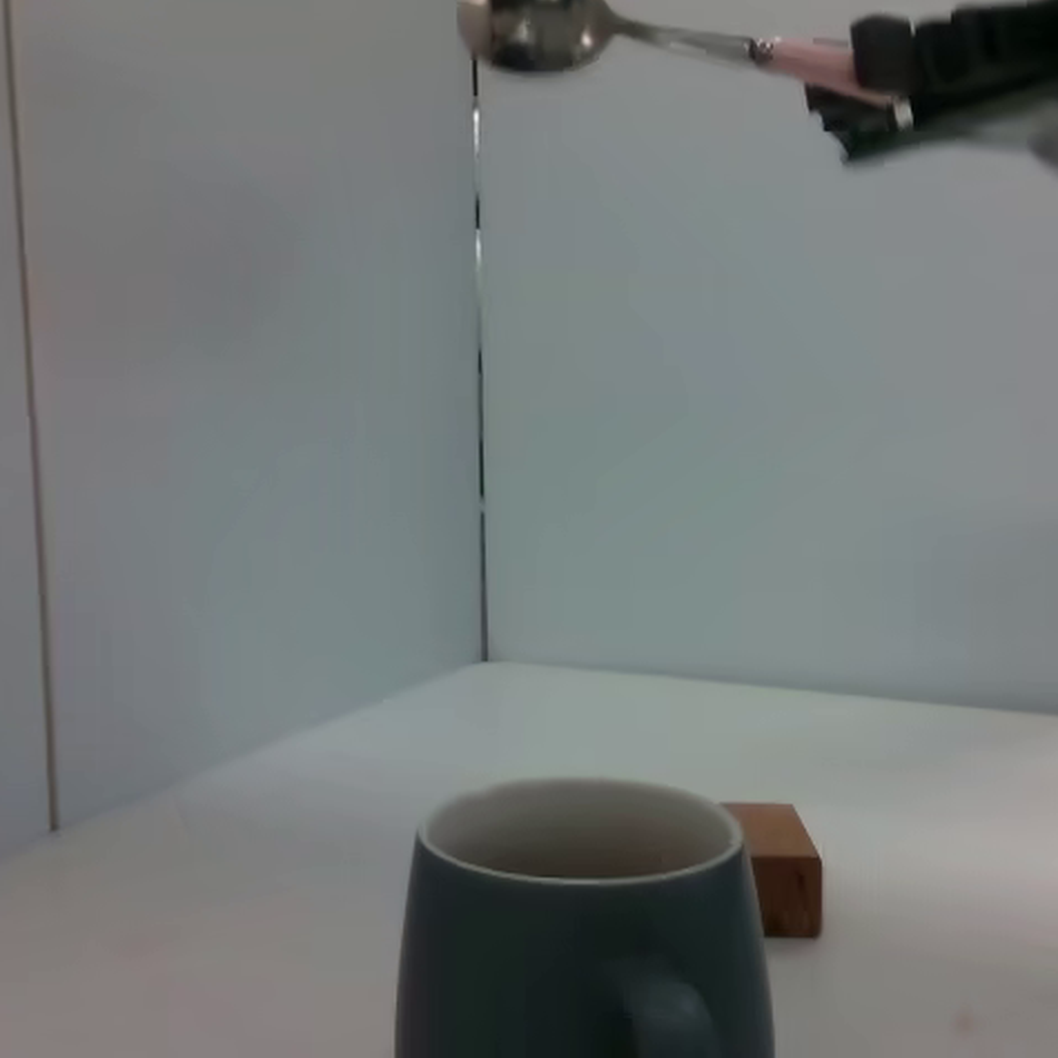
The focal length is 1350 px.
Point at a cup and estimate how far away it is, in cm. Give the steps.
Location: (584, 927)
Endpoints: (406, 917), (758, 917)
Span in the image = 758 - 406 = 352 px
True span ≈ 8.2 cm
Distance from the camera = focal length * true span / span in the image = 1350 * 8.2 / 352 = 31.4 cm
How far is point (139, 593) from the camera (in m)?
0.660
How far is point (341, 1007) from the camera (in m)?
0.440
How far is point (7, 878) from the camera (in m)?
0.567
